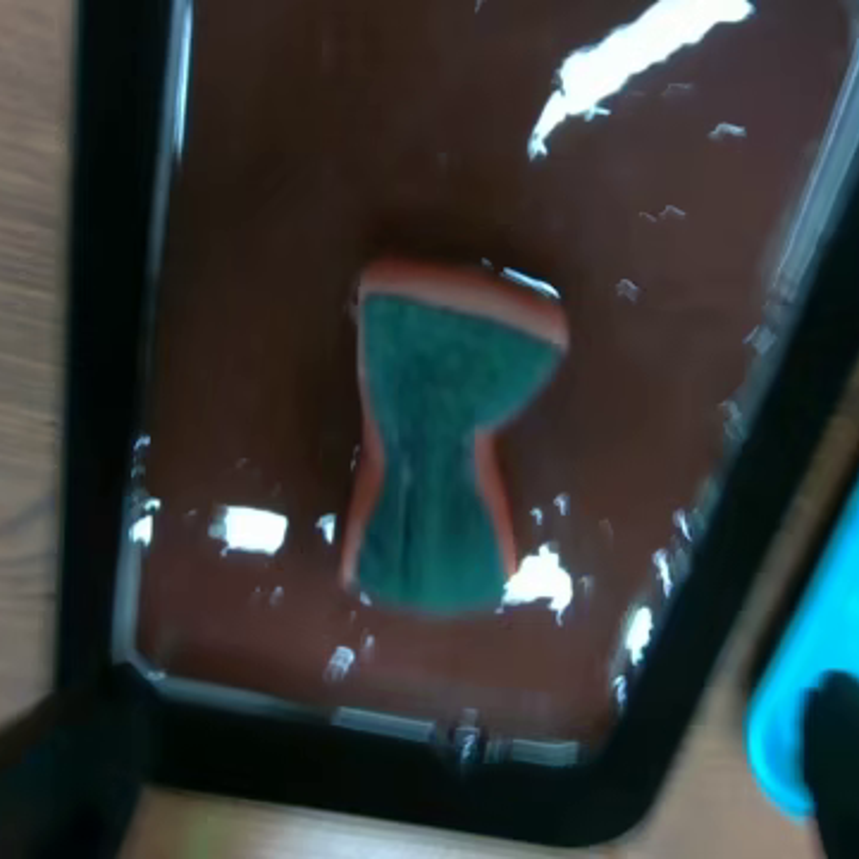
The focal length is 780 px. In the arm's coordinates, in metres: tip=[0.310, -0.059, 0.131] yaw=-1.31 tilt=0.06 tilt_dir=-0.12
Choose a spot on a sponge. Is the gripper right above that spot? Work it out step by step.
Sponge: pixel (461, 335)
Going straight down, the gripper lands at: (466, 392)
Error right in the image ≈ -0.001 m
Error up in the image ≈ 0.016 m
Image right, in the arm's axes = (cos(yaw), sin(yaw)) = (cos(-1.31), sin(-1.31)) = (0.258, -0.966)
Image up, in the arm's axes = (-sin(yaw), cos(yaw)) = (0.966, 0.258)
Move = error right × image right + error up × image up = -0.001 × (0.258, -0.966) + 0.016 × (0.966, 0.258) = (0.015, 0.005) m
Goal = tip + move = (0.310, -0.059) + (0.015, 0.005) = (0.325, -0.054) m
Distance to move = √(0.015² + 0.005²) = 0.016 m
Lined up (within 0.02 m)? 0.016 < 0.02, so yes
